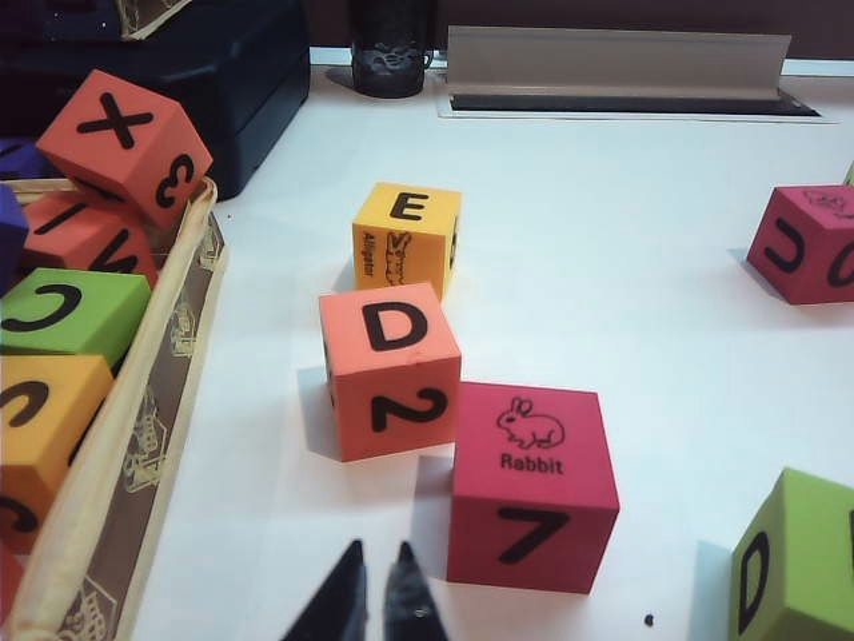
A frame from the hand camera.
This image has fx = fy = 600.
| the green block at (60, 310) L-R distance from jaws (centimeters; positive means right) | -14.2 |
| the cube at (535, 504) offset left or right (centimeters; count right as positive) | +3.8 |
| the E-topped yellow block at (404, 226) fingertip range (centimeters) | 23.4 |
